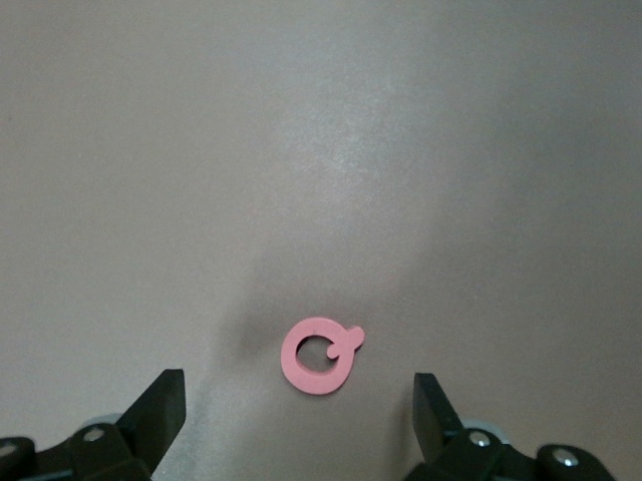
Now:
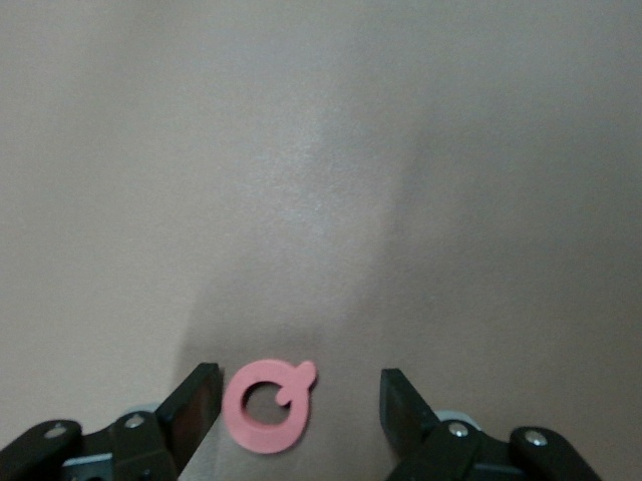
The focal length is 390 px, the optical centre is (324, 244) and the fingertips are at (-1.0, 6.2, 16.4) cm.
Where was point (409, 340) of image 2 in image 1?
[449, 329]
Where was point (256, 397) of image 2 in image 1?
[308, 346]
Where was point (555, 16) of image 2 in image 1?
out of view
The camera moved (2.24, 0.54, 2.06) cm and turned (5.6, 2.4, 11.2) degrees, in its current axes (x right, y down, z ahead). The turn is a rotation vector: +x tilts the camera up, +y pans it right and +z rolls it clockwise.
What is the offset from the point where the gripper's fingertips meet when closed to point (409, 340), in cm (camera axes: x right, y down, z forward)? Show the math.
Match in image 1: (449, 329)
Lens distortion: small
Without the rotation = (449, 329) rotated by (-5.6, -2.4, -11.2) degrees = (452, 343)
Disparity in x = 452 - 409 = 43 px
Pixels from centre = 452 - 324 = 128 px
Depth = (focal length * move right - pixels from centre * move ahead) / disparity = (390 * 2.24 - 128 * 2.06) / 43 = (873.6 - 263.68) / 43 = 609.92 / 43 = 14.2 cm
Right of the camera = (x - centre x) * depth / focal length = (409 - 324) * 14.2 / 390 = 3.1 cm
Down from the camera = (y - centre y) * depth / focal length = (340 - 244) * 14.2 / 390 = 3.5 cm
From the fingertips = (right, down, depth) - fingertips = (3.1, 3.5, 14.2) - (-1.0, 6.2, 16.4) = (4.1, -2.7, -2.2) cm
Is that point where the fingertips would close? no
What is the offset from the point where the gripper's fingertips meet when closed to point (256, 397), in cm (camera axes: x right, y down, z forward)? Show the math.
Match in image 1: (308, 346)
Lens distortion: small
Without the rotation = (308, 346) rotated by (-5.6, -2.4, -11.2) degrees = (316, 391)
Disparity in x = 316 - 256 = 60 px
Pixels from centre = 316 - 324 = -8 px
Depth = (focal length * move right - pixels from centre * move ahead) / disparity = (390 * 2.24 - (-8) * 2.06) / 60 = (873.6 - (-16.48)) / 60 = 890.08 / 60 = 14.8 cm
Right of the camera = (x - centre x) * depth / focal length = (256 - 324) * 14.8 / 390 = -2.6 cm
Down from the camera = (y - centre y) * depth / focal length = (397 - 244) * 14.8 / 390 = 5.8 cm
From the fingertips = (right, down, depth) - fingertips = (-2.6, 5.8, 14.8) - (-1.0, 6.2, 16.4) = (-1.6, -0.4, -1.6) cm
Is that point where the fingertips would close? yes
